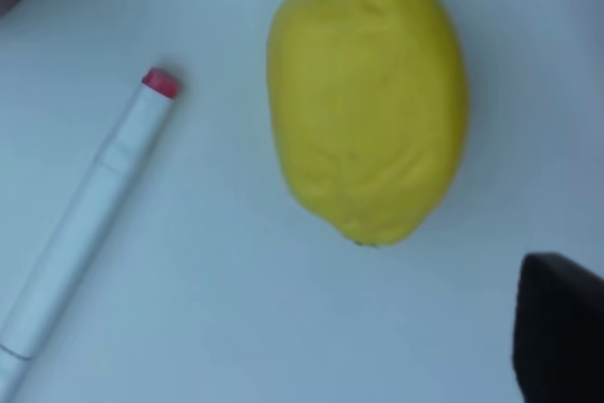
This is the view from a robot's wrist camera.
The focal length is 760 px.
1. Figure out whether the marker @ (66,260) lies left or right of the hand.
Left.
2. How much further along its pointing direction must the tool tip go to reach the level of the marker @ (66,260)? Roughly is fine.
Around 14 cm.
